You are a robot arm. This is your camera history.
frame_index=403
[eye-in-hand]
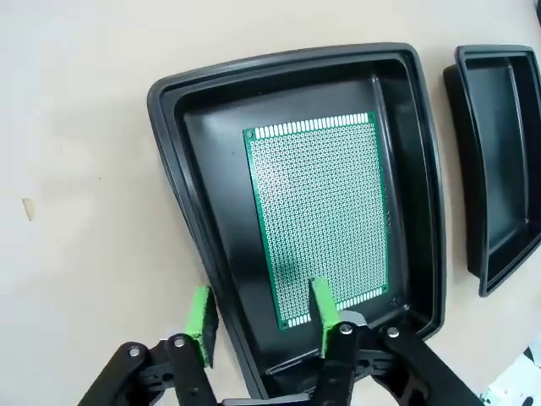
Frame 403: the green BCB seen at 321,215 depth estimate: 17 cm.
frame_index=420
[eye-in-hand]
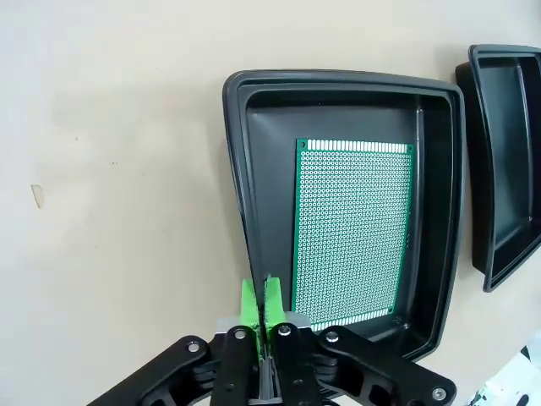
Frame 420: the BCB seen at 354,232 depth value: 17 cm.
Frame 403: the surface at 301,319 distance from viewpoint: 18 cm.
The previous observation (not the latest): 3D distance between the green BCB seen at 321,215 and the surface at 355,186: 3 cm.
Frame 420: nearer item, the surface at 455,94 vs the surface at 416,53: The surface at 455,94.
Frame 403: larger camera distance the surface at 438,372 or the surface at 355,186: The surface at 355,186.
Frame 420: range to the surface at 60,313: 14 cm.
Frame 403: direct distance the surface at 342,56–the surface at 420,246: 12 cm.
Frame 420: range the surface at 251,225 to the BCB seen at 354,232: 7 cm.
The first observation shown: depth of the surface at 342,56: 13 cm.
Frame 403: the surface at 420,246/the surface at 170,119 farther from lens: The surface at 420,246.
